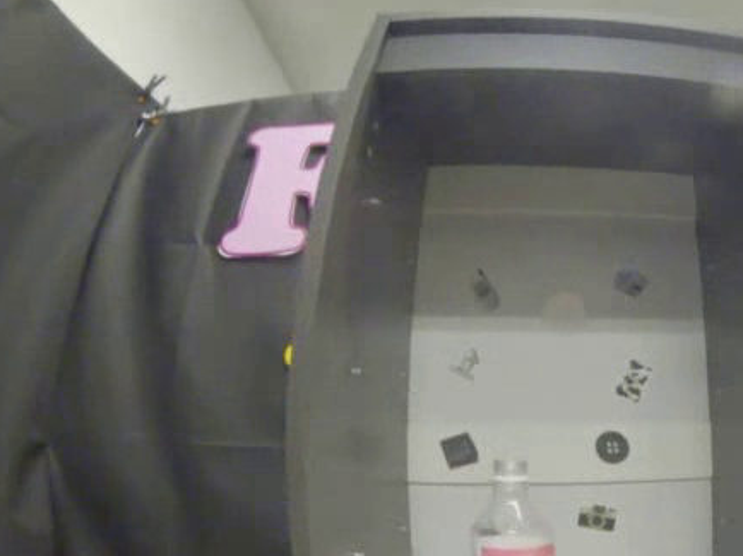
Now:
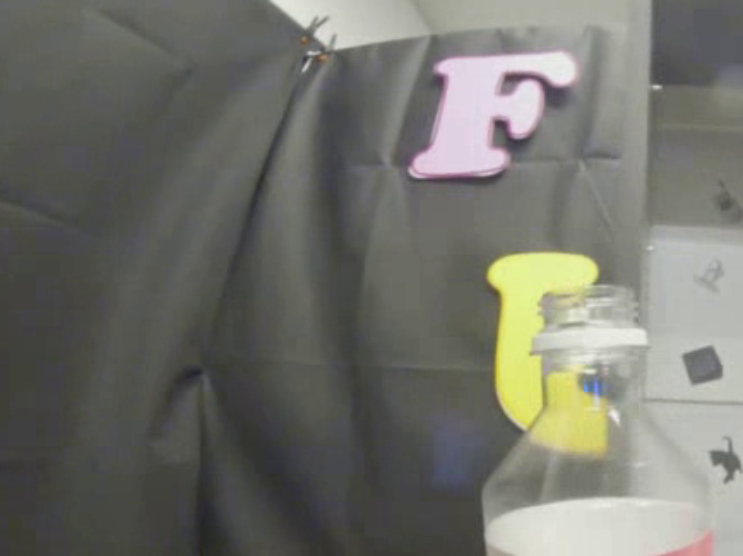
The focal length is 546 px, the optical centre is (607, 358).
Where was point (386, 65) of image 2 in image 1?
[208, 134]
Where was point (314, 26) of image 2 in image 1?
[151, 86]
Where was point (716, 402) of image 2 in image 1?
[474, 484]
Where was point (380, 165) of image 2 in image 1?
[193, 242]
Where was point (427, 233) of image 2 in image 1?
[232, 313]
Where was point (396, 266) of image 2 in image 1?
[206, 344]
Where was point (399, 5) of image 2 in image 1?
[255, 58]
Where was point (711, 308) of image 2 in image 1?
[466, 395]
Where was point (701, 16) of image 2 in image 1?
[437, 106]
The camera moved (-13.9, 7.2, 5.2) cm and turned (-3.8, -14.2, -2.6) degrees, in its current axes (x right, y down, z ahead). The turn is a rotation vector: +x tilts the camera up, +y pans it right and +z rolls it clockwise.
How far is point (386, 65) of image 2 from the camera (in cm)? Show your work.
Match in image 1: (208, 134)
Lens distortion: too large to triangulate
Estimated depth ~ 102.2 cm
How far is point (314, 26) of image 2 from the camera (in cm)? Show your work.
Match in image 1: (151, 86)
Lens distortion: too large to triangulate
Estimated depth ~ 105.1 cm
